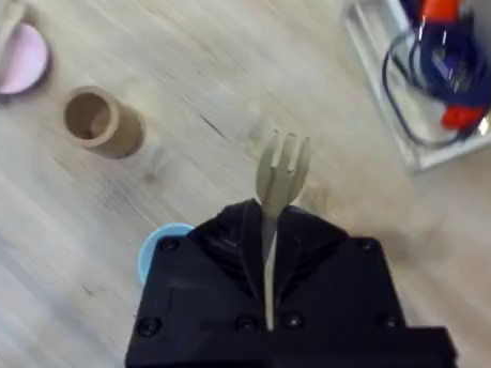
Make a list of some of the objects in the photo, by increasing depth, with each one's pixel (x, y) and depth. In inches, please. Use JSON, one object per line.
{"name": "red plastic object", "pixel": [455, 118], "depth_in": 14.2}
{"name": "wooden cup", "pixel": [96, 122], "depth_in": 15.4}
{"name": "light blue bowl", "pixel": [148, 249], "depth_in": 15.4}

